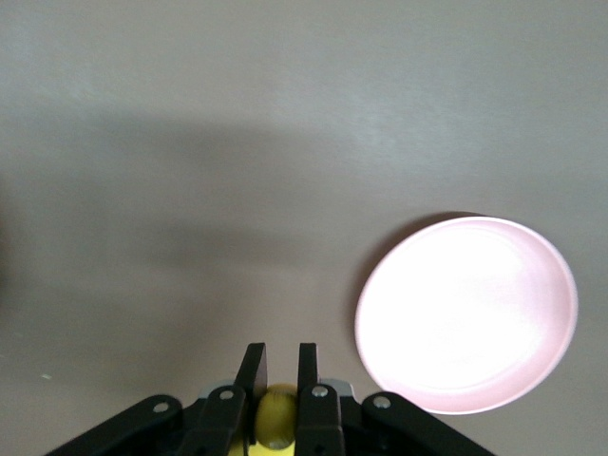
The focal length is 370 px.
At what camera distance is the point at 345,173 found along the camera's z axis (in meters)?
0.318

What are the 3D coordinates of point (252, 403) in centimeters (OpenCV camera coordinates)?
(-1.8, 5.9, 12.4)

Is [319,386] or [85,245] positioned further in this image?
[85,245]

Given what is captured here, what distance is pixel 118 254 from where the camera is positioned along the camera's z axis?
33.7cm

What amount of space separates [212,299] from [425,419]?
0.275m

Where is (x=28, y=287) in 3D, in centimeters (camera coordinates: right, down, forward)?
(-26.3, 5.5, 34.5)

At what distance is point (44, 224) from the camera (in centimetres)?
33.0

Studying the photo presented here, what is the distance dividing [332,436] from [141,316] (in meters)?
0.312

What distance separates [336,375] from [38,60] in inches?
15.09

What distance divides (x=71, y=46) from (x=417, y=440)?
0.358 meters

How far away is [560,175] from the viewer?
1.042ft

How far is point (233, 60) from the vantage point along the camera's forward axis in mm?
296

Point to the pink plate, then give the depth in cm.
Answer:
(465, 313), 34.1 cm

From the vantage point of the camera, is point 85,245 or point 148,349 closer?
point 85,245

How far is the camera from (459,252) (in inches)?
12.82

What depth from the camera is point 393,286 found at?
333 millimetres

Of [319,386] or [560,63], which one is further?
[560,63]

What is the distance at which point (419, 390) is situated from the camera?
14.03 inches
